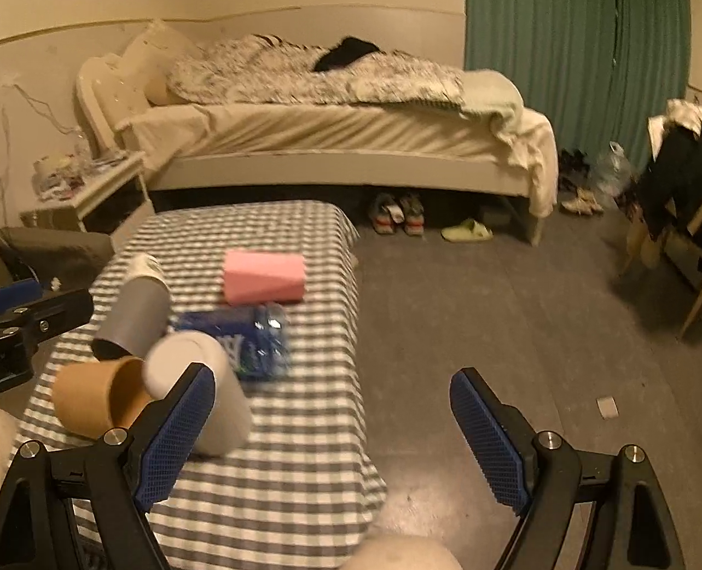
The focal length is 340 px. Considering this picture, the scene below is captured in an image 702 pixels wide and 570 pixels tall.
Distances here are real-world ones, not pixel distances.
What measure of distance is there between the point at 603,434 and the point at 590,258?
100.6cm

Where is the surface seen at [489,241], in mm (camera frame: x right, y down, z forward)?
(649, -199, 1476)

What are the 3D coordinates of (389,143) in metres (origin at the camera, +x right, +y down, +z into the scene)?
(0.156, -0.549, 1.234)

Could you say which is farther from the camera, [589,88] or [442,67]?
[589,88]

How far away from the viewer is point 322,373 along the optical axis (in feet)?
1.096

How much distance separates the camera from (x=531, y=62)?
2.104 meters

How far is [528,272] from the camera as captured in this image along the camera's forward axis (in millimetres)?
1302

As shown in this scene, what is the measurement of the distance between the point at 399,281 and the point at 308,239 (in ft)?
2.540

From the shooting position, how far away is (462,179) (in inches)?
50.51

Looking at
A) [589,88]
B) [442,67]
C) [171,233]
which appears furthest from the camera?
[589,88]

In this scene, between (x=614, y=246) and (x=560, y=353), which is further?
(x=614, y=246)

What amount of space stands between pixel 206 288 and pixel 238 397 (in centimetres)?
22.4

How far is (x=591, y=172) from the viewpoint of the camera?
6.886 feet

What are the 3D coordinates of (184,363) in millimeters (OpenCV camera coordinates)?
(-118, 57, 217)

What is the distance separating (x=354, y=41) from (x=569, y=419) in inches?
78.84

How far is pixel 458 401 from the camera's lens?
105mm

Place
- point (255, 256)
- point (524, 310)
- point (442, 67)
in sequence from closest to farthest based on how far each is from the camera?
point (255, 256) → point (524, 310) → point (442, 67)

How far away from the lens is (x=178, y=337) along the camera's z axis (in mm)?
233

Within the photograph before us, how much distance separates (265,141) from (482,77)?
1146mm

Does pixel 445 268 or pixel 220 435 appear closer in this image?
pixel 220 435

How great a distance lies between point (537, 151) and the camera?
1164 millimetres

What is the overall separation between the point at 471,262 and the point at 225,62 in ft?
5.297

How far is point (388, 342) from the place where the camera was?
103.2 centimetres
